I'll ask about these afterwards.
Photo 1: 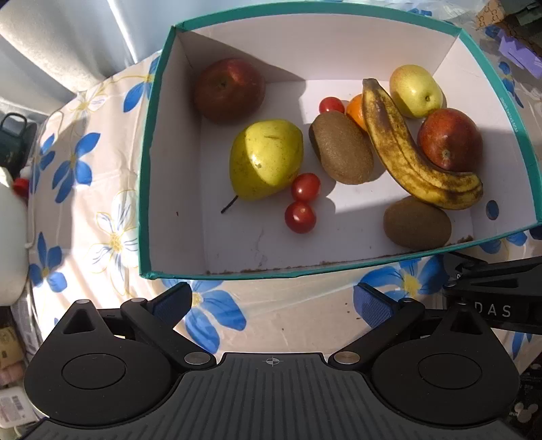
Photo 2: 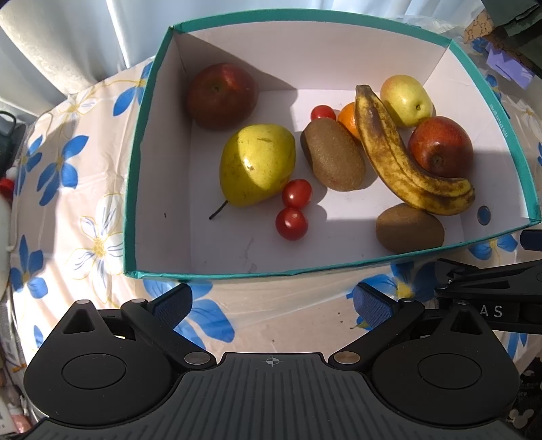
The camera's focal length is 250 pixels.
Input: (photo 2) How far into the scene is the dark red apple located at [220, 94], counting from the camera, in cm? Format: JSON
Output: {"result_cm": 19.5}
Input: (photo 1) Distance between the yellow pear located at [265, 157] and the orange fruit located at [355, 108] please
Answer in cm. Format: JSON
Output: {"result_cm": 10.5}
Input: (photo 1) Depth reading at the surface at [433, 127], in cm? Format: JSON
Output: {"result_cm": 18.2}
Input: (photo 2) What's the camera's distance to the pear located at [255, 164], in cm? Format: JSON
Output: {"result_cm": 17.7}
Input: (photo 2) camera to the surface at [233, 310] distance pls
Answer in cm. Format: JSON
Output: {"result_cm": 20.3}
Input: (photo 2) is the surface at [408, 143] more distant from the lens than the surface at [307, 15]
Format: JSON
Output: {"result": true}
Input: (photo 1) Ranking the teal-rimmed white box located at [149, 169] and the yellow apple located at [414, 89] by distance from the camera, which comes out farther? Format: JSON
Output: {"result": "yellow apple"}
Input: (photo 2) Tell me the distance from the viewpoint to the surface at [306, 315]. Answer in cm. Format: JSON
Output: {"result_cm": 20.2}
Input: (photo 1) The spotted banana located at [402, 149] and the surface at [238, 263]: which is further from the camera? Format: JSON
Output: {"result": "surface at [238, 263]"}
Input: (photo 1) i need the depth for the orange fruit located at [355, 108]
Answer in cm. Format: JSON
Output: {"result_cm": 20.9}
